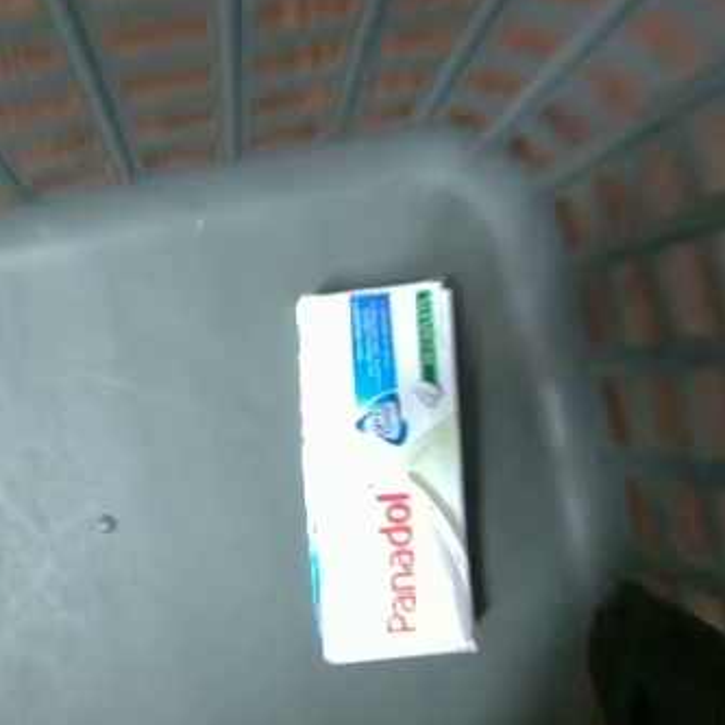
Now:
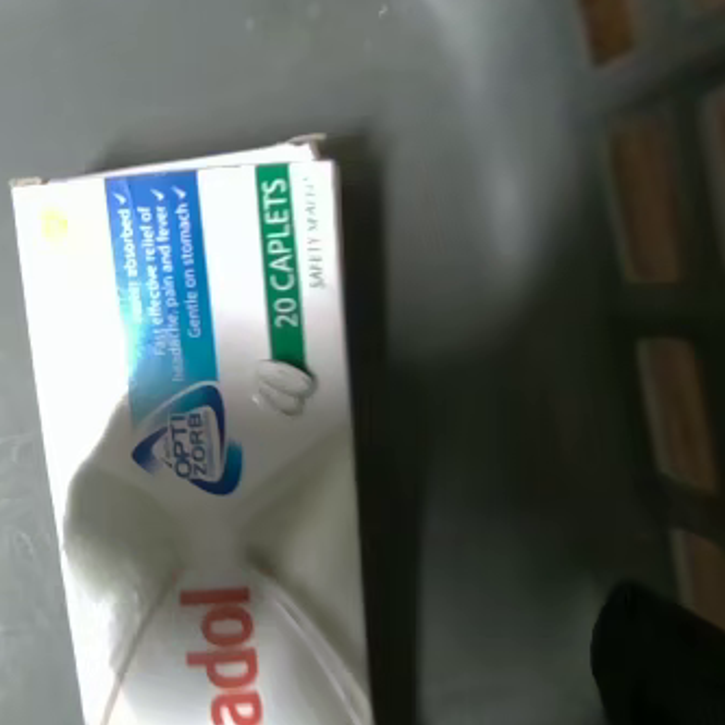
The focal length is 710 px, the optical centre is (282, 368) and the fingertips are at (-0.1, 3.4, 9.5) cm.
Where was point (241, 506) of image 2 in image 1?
[407, 451]
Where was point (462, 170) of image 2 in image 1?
[500, 295]
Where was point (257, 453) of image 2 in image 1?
[415, 425]
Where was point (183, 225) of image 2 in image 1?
[383, 317]
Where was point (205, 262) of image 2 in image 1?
[392, 334]
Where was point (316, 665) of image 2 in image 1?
[441, 535]
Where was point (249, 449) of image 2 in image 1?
[411, 423]
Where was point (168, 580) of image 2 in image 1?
[370, 488]
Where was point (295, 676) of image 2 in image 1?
[431, 541]
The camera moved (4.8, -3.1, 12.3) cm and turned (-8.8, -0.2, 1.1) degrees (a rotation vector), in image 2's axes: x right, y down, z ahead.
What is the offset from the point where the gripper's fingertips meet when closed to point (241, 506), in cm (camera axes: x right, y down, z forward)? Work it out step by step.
Match in image 1: (407, 451)
Lens distortion: small
Corrected for the turn = (407, 451) rotated by (8.8, 0.2, -1.1) degrees = (409, 339)
Disparity in x = 409 - 241 = 168 px
Pixels from centre = 409 - 282 = 127 px
Depth = (focal length · move right - pixels from centre · move ahead) / disparity = (710 · 4.8 - 127 · 12.3) / 168 = (3408 - 1562.1) / 168 = 1845.9 / 168 = 11.0 cm
Right of the camera = (x - centre x) · depth / focal length = (241 - 282) · 11.0 / 710 = -0.6 cm
Down from the camera = (y - centre y) · depth / focal length = (506 - 368) · 11.0 / 710 = 2.1 cm
From the fingertips = (right, down, depth) - fingertips = (-0.6, 2.1, 11.0) - (-0.1, 3.4, 9.5) = (-0.5, -1.3, 1.5) cm
Would the fingertips close on that exact spot? no
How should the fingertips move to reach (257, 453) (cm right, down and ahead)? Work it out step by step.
Match in image 1: (415, 425)
Lens distortion: small
Corrected for the turn = (415, 425) rotated by (8.8, 0.2, -1.1) degrees = (418, 313)
Disparity in x = 418 - 257 = 161 px
Pixels from centre = 418 - 282 = 136 px
Depth = (focal length · move right - pixels from centre · move ahead) / disparity = (710 · 4.8 - 136 · 12.3) / 161 = (3408 - 1672.8) / 161 = 1735.2 / 161 = 10.8 cm
Right of the camera = (x - centre x) · depth / focal length = (257 - 282) · 10.8 / 710 = -0.4 cm
Down from the camera = (y - centre y) · depth / focal length = (453 - 368) · 10.8 / 710 = 1.3 cm
From the fingertips = (right, down, depth) - fingertips = (-0.4, 1.3, 10.8) - (-0.1, 3.4, 9.5) = (-0.3, -2.1, 1.3) cm
Would the fingertips close on that exact spot? no
